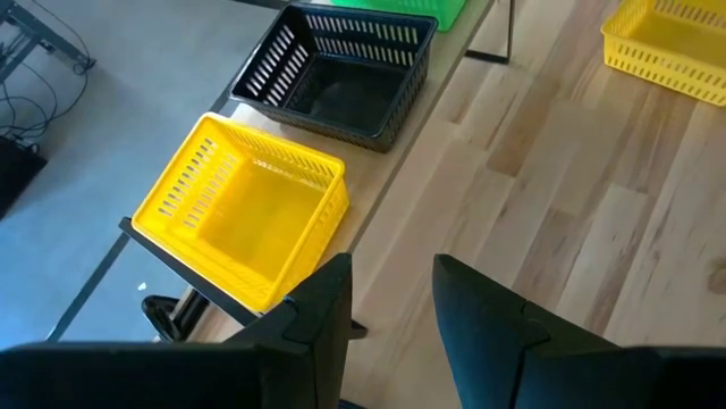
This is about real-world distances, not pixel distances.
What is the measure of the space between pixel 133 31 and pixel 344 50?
110.20 inches

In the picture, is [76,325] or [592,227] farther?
[76,325]

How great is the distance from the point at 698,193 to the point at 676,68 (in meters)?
0.132

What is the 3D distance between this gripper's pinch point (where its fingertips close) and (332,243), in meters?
0.188

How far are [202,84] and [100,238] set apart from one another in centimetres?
96.3

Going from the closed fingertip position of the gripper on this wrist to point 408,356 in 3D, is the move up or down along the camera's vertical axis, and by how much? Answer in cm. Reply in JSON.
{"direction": "down", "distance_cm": 13.7}

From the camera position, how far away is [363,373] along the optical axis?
392mm

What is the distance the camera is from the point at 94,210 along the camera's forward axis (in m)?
1.915

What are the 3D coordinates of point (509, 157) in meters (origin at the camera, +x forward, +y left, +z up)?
(0.433, -0.170, 0.059)

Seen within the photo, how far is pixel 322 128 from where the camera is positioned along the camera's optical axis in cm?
32.3

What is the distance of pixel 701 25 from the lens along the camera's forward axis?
41.4 cm

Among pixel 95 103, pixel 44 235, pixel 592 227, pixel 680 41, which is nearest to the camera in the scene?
pixel 592 227

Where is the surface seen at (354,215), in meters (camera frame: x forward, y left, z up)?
(0.298, 0.009, -0.006)

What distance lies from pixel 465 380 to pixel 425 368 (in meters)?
0.322

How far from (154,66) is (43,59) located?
970 mm

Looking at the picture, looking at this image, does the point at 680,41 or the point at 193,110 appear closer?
the point at 680,41

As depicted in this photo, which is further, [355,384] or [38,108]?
[38,108]

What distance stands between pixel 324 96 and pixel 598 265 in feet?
1.057

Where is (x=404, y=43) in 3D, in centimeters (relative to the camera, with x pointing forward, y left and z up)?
(33.2, -3.5, 14.9)

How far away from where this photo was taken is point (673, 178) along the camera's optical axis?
37.0 cm

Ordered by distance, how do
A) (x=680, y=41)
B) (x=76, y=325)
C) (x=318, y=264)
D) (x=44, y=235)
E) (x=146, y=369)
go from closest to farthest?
(x=146, y=369) < (x=318, y=264) < (x=680, y=41) < (x=76, y=325) < (x=44, y=235)

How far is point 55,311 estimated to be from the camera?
1730mm

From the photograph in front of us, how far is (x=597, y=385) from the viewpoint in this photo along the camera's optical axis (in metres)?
0.044

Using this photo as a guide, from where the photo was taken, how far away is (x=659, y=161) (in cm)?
38.1

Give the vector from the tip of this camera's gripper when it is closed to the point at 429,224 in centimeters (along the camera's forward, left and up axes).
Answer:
(32.2, -6.4, -0.1)

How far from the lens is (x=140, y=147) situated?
1.998 meters

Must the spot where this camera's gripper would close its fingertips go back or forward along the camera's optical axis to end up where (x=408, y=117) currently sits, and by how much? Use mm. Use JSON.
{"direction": "forward", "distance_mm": 207}
